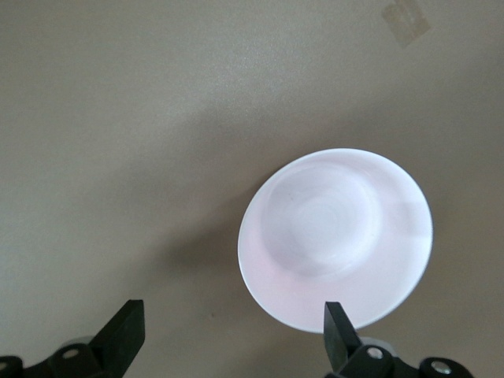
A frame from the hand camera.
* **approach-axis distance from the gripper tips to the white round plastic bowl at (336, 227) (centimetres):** 6.0
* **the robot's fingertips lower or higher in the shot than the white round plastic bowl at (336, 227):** lower
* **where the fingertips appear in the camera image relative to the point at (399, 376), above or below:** above
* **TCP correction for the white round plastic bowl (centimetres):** right 7.0 and up 3.1
